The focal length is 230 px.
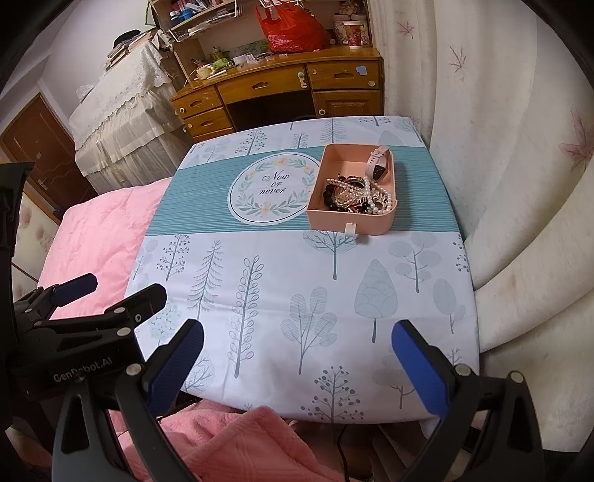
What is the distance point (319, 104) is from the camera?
3.134 ft

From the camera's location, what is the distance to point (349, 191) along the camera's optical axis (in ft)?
1.227

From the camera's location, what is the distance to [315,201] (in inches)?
13.94

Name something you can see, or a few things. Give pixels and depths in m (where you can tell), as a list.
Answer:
- pink tray (330, 152): 0.405 m
- watch (378, 161)
- jewelry (358, 197): 0.346 m

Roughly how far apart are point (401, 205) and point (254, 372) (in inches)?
13.74

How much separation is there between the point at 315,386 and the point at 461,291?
0.801 ft

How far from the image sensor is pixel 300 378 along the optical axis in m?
0.266

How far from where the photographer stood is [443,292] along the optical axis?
0.272 metres

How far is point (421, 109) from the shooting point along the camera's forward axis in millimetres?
468

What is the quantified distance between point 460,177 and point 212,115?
1.297 meters

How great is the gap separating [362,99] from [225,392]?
1201mm

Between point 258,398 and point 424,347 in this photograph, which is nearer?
point 424,347

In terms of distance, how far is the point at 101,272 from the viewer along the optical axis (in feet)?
2.134

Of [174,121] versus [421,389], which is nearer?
[421,389]

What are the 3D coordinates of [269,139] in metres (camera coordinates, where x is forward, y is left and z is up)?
(0.528, 0.072, 0.299)

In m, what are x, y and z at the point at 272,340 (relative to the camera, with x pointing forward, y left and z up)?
(0.298, 0.035, -0.116)

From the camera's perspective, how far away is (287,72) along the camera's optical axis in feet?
2.678

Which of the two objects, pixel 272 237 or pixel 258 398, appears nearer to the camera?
pixel 258 398
